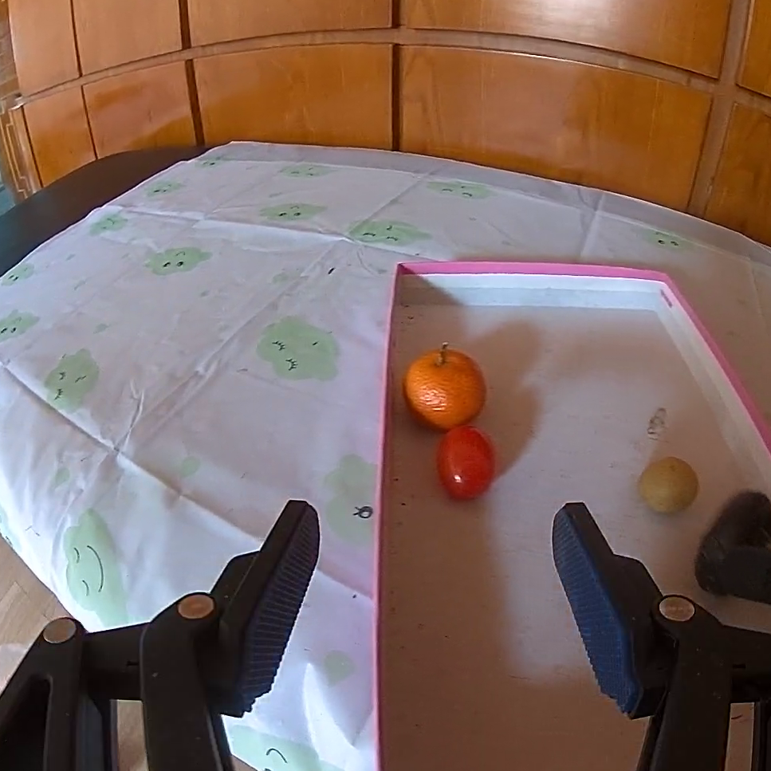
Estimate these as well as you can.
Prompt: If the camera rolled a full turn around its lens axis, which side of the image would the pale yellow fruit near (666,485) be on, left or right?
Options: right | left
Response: right

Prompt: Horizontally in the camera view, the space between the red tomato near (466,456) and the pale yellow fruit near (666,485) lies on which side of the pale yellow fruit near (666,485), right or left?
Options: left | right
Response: left

